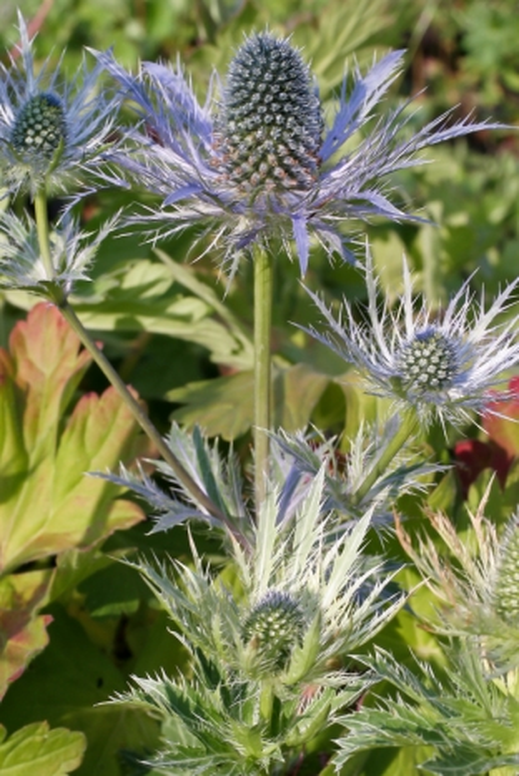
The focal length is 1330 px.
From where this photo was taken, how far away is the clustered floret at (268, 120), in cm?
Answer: Approx. 29.5 cm.
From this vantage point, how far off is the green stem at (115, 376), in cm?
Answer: Approx. 28.6 cm.
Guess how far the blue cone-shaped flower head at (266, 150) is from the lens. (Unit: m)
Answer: Approx. 0.295 m.
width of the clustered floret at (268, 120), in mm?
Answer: Approx. 23 mm.
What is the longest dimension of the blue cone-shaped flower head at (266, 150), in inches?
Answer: Approx. 3.2 in.
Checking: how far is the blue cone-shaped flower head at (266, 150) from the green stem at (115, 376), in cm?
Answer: Approx. 6.1 cm.
